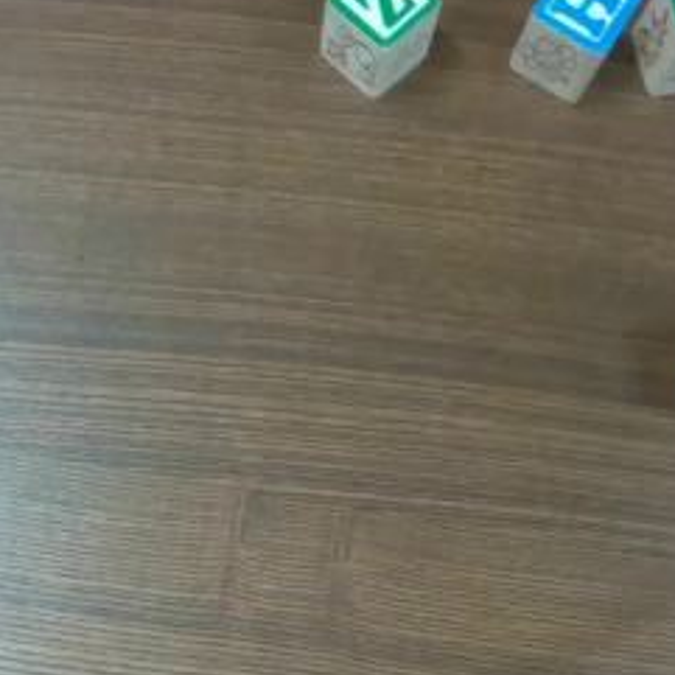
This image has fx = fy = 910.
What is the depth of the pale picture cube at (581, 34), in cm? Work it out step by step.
Actual span ~ 3.1 cm
Opposite edges: (536, 6), (610, 52)
Apparent span = sqrt((610 - 536)**2 + (52 - 6)**2) = 87 px
Distance from the camera = focal length * actual span / apparent span = 910 * 3.1 / 87 = 32.4 cm
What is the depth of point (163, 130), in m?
0.34
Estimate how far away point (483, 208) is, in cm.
33.8
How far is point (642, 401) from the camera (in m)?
0.32
